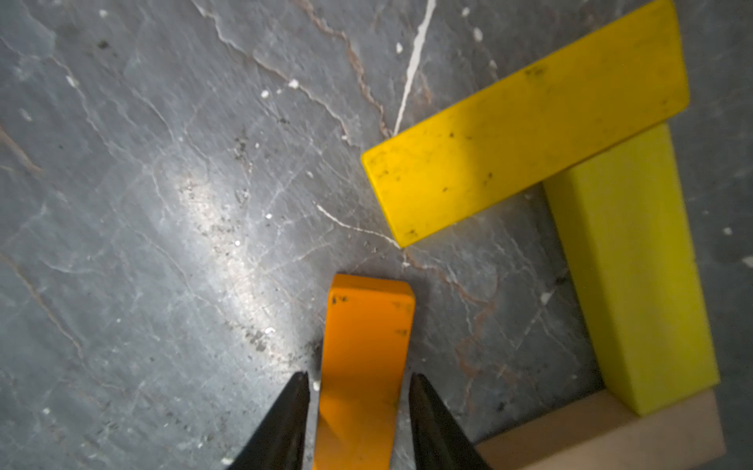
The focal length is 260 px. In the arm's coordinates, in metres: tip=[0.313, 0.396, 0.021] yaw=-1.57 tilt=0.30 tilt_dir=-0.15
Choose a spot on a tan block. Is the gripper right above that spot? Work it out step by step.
Tan block: at (611, 431)
Where the gripper would land: (364, 385)
Error right in the picture: about 0.087 m
Error up in the picture: about -0.013 m
Picture right, in the arm's axes = (cos(yaw), sin(yaw)) = (cos(-1.57), sin(-1.57)) = (0.001, -1.000)
Picture up, in the arm's axes = (-sin(yaw), cos(yaw)) = (1.000, 0.001)
Move = error right * picture right + error up * picture up = 0.087 * (0.001, -1.000) + (-0.013) * (1.000, 0.001) = (-0.013, -0.087) m
Goal = tip + move = (0.313, 0.396) + (-0.013, -0.087) = (0.300, 0.309) m
Length of the move = sqrt((-0.013)^2 + (-0.087)^2) = 0.088 m
Lined up (within 0.02 m)? 0.088 >= 0.02, so no
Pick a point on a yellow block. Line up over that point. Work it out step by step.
Yellow block: at (525, 122)
Where the gripper would land: (364, 385)
Error right in the picture: about 0.043 m
Error up in the picture: about 0.083 m
Picture right, in the arm's axes = (cos(yaw), sin(yaw)) = (cos(-1.57), sin(-1.57)) = (0.001, -1.000)
Picture up, in the arm's axes = (-sin(yaw), cos(yaw)) = (1.000, 0.001)
Move = error right * picture right + error up * picture up = 0.043 * (0.001, -1.000) + 0.083 * (1.000, 0.001) = (0.083, -0.043) m
Goal = tip + move = (0.313, 0.396) + (0.083, -0.043) = (0.396, 0.353) m
Length of the move = sqrt(0.083^2 + (-0.043)^2) = 0.093 m
Lined up to begin with (within 0.02 m)? 0.093 >= 0.02, so no
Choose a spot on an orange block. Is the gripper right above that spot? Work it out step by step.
Orange block: at (367, 334)
Where the gripper would land: (364, 385)
Error right in the picture: about 0.000 m
Error up in the picture: about 0.024 m
Picture right, in the arm's axes = (cos(yaw), sin(yaw)) = (cos(-1.57), sin(-1.57)) = (0.001, -1.000)
Picture up, in the arm's axes = (-sin(yaw), cos(yaw)) = (1.000, 0.001)
Move = error right * picture right + error up * picture up = 0.000 * (0.001, -1.000) + 0.024 * (1.000, 0.001) = (0.024, 0.000) m
Goal = tip + move = (0.313, 0.396) + (0.024, 0.000) = (0.337, 0.396) m
Length of the move = sqrt(0.024^2 + 0.000^2) = 0.024 m
Lined up (within 0.02 m)? 0.024 >= 0.02, so no
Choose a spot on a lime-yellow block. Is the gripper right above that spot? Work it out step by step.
Lime-yellow block: at (628, 265)
Where the gripper would land: (364, 385)
Error right in the picture: about 0.082 m
Error up in the picture: about 0.044 m
Picture right, in the arm's axes = (cos(yaw), sin(yaw)) = (cos(-1.57), sin(-1.57)) = (0.001, -1.000)
Picture up, in the arm's axes = (-sin(yaw), cos(yaw)) = (1.000, 0.001)
Move = error right * picture right + error up * picture up = 0.082 * (0.001, -1.000) + 0.044 * (1.000, 0.001) = (0.044, -0.082) m
Goal = tip + move = (0.313, 0.396) + (0.044, -0.082) = (0.357, 0.314) m
Length of the move = sqrt(0.044^2 + (-0.082)^2) = 0.093 m
Lined up (within 0.02 m)? 0.093 >= 0.02, so no
